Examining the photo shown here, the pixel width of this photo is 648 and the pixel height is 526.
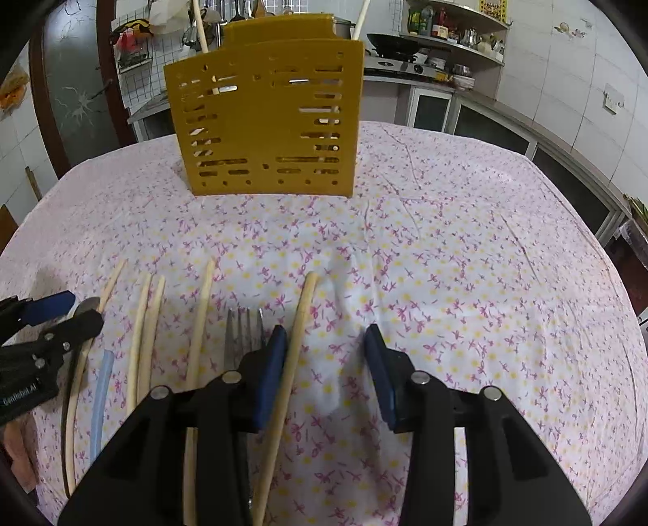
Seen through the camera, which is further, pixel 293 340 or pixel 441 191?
pixel 441 191

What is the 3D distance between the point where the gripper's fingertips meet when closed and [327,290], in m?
0.026

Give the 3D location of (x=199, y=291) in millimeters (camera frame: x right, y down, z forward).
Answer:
(-77, 16, 140)

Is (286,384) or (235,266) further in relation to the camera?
(235,266)

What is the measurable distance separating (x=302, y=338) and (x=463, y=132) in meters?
1.465

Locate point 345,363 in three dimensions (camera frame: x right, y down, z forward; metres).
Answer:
(0.010, 0.048, 0.115)

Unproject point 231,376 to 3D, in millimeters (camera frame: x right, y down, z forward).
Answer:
(-31, 37, 74)

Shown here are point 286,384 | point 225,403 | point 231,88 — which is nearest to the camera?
point 225,403

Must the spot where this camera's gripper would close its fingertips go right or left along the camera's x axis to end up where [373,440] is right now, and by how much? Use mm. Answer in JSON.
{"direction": "right", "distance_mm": 21}

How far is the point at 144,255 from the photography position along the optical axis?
6.18 inches

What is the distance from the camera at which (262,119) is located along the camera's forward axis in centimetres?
15.7

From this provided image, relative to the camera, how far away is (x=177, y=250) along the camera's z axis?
161 millimetres

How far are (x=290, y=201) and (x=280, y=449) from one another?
0.571 feet

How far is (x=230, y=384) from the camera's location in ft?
0.230

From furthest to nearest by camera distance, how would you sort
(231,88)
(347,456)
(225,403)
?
(231,88) → (347,456) → (225,403)

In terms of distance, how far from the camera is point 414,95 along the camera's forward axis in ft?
3.087

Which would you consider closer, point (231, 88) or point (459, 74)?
point (231, 88)

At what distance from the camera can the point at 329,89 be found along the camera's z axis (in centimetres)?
14.0

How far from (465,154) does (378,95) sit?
3.016ft

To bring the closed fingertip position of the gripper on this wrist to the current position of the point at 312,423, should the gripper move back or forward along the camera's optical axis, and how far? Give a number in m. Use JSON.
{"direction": "back", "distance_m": 0.034}

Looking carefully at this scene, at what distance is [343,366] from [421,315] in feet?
0.174

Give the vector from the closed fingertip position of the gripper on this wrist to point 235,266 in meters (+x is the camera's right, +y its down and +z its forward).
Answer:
(-0.058, -0.036, 0.024)

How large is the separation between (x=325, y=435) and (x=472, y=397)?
64 mm

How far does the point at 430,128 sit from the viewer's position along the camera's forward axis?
3.734 ft

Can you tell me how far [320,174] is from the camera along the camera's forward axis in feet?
0.633

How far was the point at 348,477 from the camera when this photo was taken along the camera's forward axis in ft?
0.257

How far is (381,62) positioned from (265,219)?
1.127 meters
